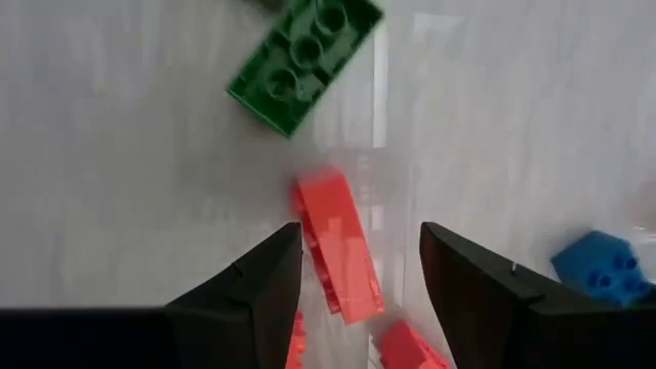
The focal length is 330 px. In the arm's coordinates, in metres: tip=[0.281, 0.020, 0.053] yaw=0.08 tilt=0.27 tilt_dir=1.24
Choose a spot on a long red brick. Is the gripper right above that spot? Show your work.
Long red brick: at (337, 243)
Where the gripper would land: (345, 220)
Error right in the image ≈ -0.004 m
Error up in the image ≈ -0.010 m
Image right, in the arm's axes = (cos(yaw), sin(yaw)) = (cos(0.08), sin(0.08)) = (0.997, 0.080)
Image up, in the arm's axes = (-sin(yaw), cos(yaw)) = (-0.080, 0.997)
Move = error right * image right + error up * image up = -0.004 * (0.997, 0.080) + (-0.010) * (-0.080, 0.997) = (-0.003, -0.010) m
Goal = tip + move = (0.281, 0.020) + (-0.003, -0.010) = (0.278, 0.010) m
Distance to move = sqrt((-0.003)^2 + (-0.010)^2) = 0.010 m
Lined up (within 0.02 m)? 0.010 < 0.02, so yes
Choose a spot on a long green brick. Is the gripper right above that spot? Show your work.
Long green brick: at (304, 59)
Where the gripper would land: (345, 220)
Error right in the image ≈ -0.017 m
Error up in the image ≈ 0.067 m
Image right, in the arm's axes = (cos(yaw), sin(yaw)) = (cos(0.08), sin(0.08)) = (0.997, 0.080)
Image up, in the arm's axes = (-sin(yaw), cos(yaw)) = (-0.080, 0.997)
Move = error right * image right + error up * image up = -0.017 * (0.997, 0.080) + 0.067 * (-0.080, 0.997) = (-0.022, 0.065) m
Goal = tip + move = (0.281, 0.020) + (-0.022, 0.065) = (0.259, 0.085) m
Distance to move = sqrt((-0.022)^2 + 0.065^2) = 0.069 m
Lined up (within 0.02 m)? 0.069 >= 0.02, so no
